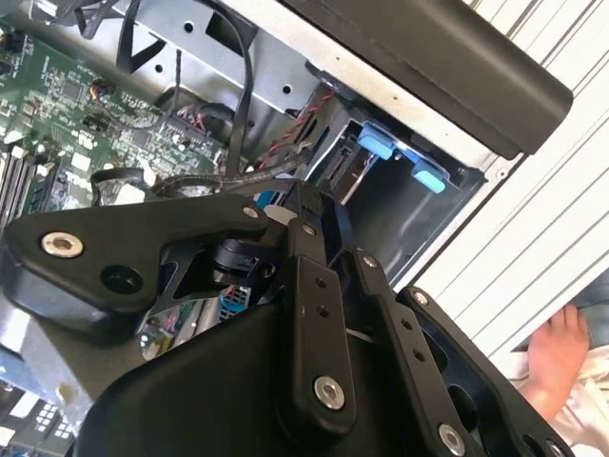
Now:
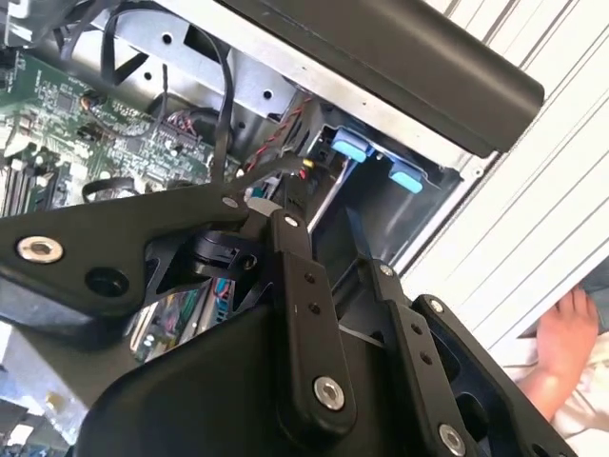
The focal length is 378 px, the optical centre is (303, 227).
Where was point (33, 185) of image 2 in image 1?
[33, 174]
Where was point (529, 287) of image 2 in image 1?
[527, 299]
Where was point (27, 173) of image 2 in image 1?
[27, 162]
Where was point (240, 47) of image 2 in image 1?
[274, 33]
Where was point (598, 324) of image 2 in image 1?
[588, 340]
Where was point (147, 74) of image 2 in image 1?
[158, 67]
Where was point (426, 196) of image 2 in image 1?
[446, 197]
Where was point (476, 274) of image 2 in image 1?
[476, 284]
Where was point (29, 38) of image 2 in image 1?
[53, 13]
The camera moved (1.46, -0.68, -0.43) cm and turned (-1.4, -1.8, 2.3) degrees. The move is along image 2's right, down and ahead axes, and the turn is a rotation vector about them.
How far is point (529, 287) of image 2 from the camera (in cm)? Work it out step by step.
Match in image 1: (527, 299)
Lens distortion: small
Corrected for the turn = (527, 299) rotated by (1.4, 1.8, -2.3) degrees = (545, 281)
Disparity in x = 545 - 529 = 16 px
Pixels from centre = 545 - 303 = 242 px
Depth = (focal length * move right - pixels from centre * move ahead) / disparity = (378 * 1.46 - 242 * (-0.43)) / 16 = (551.88 - (-104.06)) / 16 = 655.94 / 16 = 41.0 cm
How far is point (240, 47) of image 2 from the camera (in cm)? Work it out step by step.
Match in image 1: (274, 33)
Lens distortion: small
Corrected for the turn = (274, 33) rotated by (1.4, 1.8, -2.3) degrees = (278, 23)
Disparity in x = 278 - 240 = 38 px
Pixels from centre = 278 - 303 = -25 px
Depth = (focal length * move right - pixels from centre * move ahead) / disparity = (378 * 1.46 - (-25) * (-0.43)) / 38 = (551.88 - 10.75) / 38 = 541.13 / 38 = 14.2 cm
